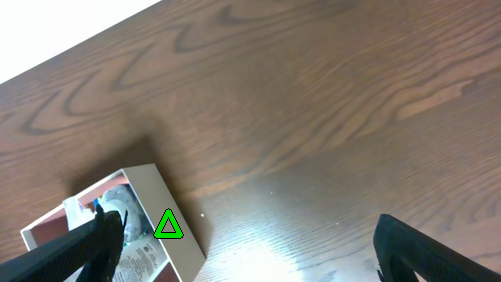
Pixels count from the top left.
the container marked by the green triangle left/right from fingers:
left by 4.8 inches
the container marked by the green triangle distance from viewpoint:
15.2 inches
